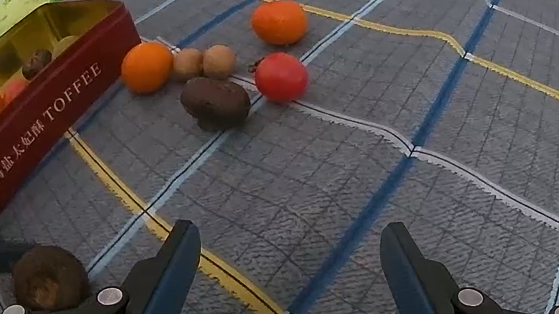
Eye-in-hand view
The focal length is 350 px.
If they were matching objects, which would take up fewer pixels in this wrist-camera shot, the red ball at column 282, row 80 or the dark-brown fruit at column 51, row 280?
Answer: the red ball
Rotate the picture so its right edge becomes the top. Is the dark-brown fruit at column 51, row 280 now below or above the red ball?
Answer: below
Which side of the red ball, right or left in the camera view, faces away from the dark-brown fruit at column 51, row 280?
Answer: right
